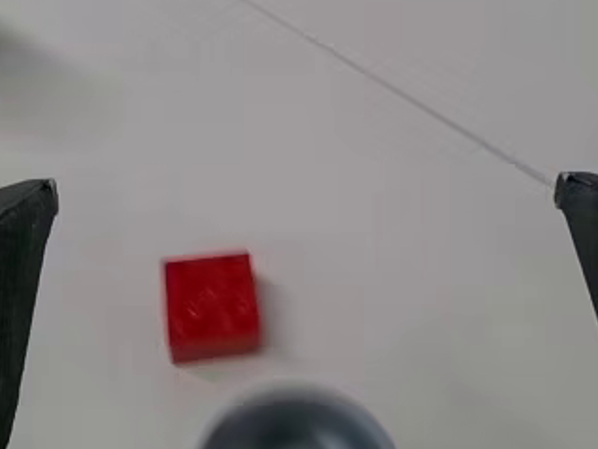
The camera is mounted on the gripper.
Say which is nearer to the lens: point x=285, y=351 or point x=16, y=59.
point x=285, y=351
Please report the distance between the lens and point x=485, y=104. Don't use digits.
thirty-two centimetres
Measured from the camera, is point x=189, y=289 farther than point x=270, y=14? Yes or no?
no
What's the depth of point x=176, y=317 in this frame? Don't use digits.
twenty-four centimetres
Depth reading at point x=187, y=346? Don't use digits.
twenty-four centimetres
